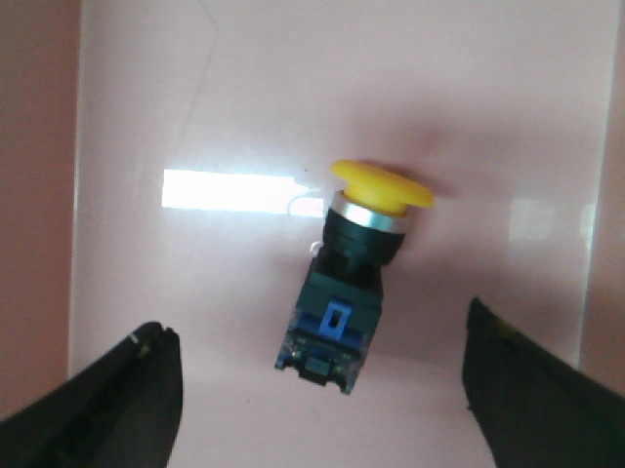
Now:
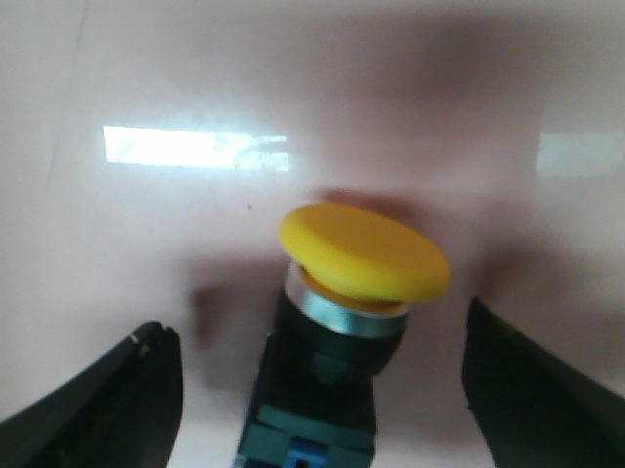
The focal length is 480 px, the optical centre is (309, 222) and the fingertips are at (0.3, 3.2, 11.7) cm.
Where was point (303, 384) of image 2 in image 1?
[338, 265]
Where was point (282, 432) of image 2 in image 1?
[324, 292]
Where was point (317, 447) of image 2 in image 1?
[346, 303]
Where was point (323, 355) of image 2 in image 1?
[352, 241]
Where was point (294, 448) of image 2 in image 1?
[332, 302]
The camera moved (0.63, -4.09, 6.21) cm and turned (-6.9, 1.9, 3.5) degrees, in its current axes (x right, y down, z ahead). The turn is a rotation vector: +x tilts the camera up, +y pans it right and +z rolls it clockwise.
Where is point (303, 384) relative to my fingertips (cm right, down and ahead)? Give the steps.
In image 1: (338, 265)
Lens distortion: small
Corrected for the turn = (338, 265) rotated by (6.9, -1.9, -3.5) degrees = (323, 206)
Shift in y = 206 − 384 = -178 px
Pixels from centre = 206 − 222 = -16 px
Depth = (focal length × move down − pixels from centre × move ahead) / shift = (480 × (-4.09) − (-16) × 6.21) / (-178) = (-1963.2 − (-99.36)) / (-178) = -1863.84 / (-178) = 10.5 cm
Right of the camera = (x − centre x) × depth / focal length = (303 − 309) × 10.5 / 480 = -0.1 cm
Down from the camera = (y − centre y) × depth / focal length = (384 − 222) × 10.5 / 480 = 3.5 cm
Offset = (right, down, depth) − fingertips = (-0.1, 3.5, 10.5) − (0.3, 3.2, 11.7) = (-0.4, 0.3, -1.2) cm
Would the fingertips close on that exact spot? yes
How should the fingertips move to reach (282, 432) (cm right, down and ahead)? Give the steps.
In image 1: (324, 292)
Lens distortion: small
Corrected for the turn = (324, 292) rotated by (6.9, -1.9, -3.5) degrees = (310, 233)
Shift in y = 233 − 432 = -199 px
Pixels from centre = 233 − 222 = 11 px
Depth = (focal length × move down − pixels from centre × move ahead) / shift = (480 × (-4.09) − 11 × 6.21) / (-199) = (-1963.2 − 68.31) / (-199) = -2031.51 / (-199) = 10.2 cm
Right of the camera = (x − centre x) × depth / focal length = (282 − 309) × 10.2 / 480 = -0.6 cm
Down from the camera = (y − centre y) × depth / focal length = (432 − 222) × 10.2 / 480 = 4.5 cm
Offset = (right, down, depth) − fingertips = (-0.6, 4.5, 10.2) − (0.3, 3.2, 11.7) = (-0.9, 1.3, -1.5) cm
Would the fingertips close on that exact spot? yes
